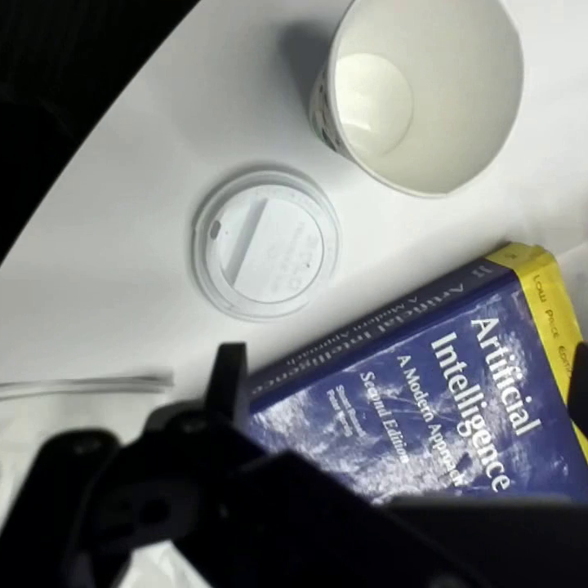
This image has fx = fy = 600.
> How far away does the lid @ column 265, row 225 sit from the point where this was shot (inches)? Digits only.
14
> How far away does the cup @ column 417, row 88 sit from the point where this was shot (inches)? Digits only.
13
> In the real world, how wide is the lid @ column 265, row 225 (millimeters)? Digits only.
84
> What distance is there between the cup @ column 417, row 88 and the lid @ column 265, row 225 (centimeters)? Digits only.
11
